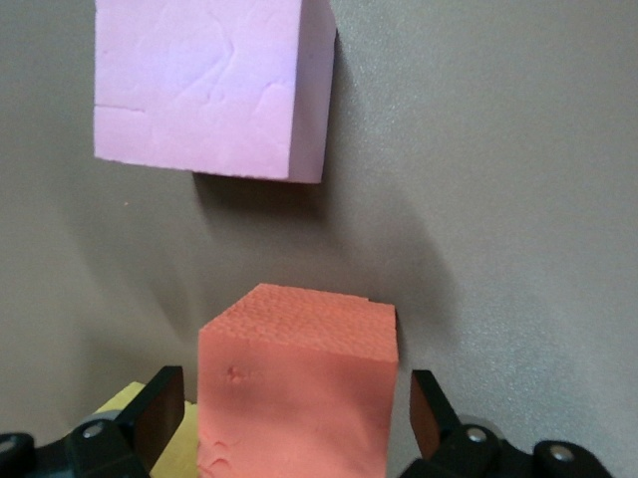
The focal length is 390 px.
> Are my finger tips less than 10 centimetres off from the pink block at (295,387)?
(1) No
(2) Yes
(2) Yes
